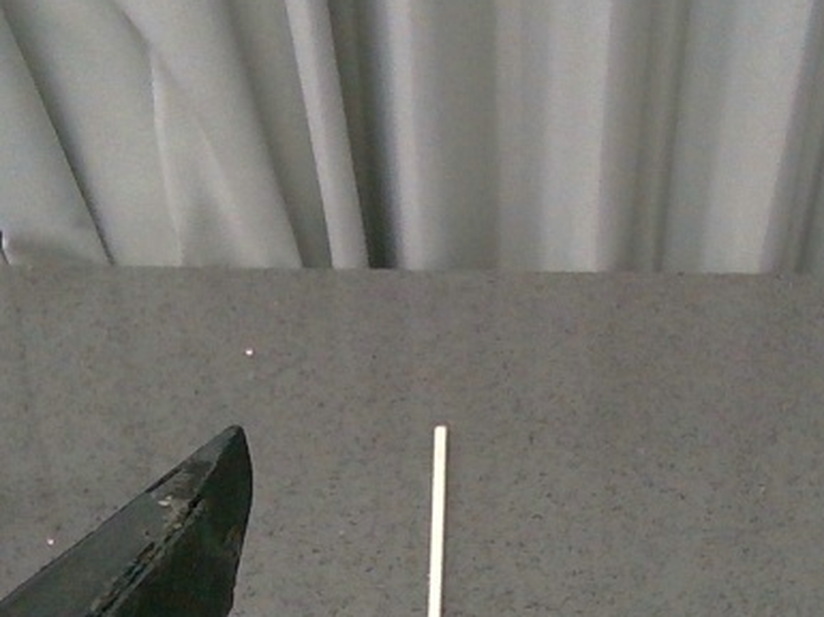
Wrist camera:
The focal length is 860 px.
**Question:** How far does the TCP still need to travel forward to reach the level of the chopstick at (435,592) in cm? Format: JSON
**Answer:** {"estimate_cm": 20.4}

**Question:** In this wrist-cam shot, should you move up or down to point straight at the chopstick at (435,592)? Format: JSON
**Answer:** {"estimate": "down"}

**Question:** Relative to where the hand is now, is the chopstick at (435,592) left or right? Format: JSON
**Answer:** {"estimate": "left"}

